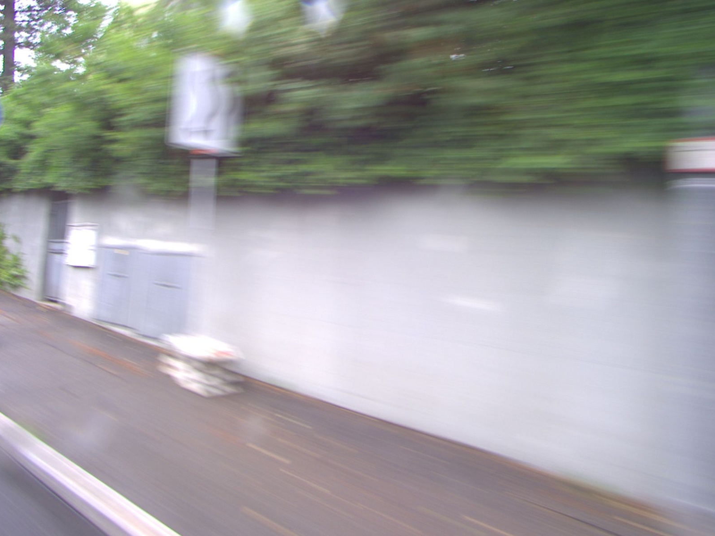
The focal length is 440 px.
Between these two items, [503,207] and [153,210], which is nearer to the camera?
[503,207]

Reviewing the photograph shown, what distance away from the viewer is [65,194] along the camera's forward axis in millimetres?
8940

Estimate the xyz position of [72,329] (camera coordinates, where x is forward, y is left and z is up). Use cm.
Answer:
(652, 431, -90)

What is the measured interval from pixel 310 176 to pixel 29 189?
26.4ft

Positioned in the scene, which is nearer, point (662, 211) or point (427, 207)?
point (662, 211)

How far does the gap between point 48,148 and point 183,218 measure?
106 inches

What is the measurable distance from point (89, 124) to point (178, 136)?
2.21 m

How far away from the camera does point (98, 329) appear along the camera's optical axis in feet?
22.4

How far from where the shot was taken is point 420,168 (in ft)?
13.2

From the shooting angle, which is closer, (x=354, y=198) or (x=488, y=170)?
(x=488, y=170)

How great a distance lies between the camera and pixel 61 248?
8.41m

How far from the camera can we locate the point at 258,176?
15.6 feet

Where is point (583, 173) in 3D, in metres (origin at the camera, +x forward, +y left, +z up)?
(3.24, -1.62, 0.65)

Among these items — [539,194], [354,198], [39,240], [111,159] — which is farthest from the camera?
[39,240]

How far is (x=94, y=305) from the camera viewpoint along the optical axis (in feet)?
23.9

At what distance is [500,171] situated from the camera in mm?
3583

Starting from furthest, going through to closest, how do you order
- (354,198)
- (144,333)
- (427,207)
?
1. (144,333)
2. (354,198)
3. (427,207)

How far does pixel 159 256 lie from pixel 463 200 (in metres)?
4.50

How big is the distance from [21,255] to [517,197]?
10.3m

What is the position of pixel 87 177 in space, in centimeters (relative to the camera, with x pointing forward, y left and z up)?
(708, 439, 143)

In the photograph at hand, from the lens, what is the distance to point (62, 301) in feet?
26.1

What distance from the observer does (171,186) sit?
19.1ft

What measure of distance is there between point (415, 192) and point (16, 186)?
28.4 feet
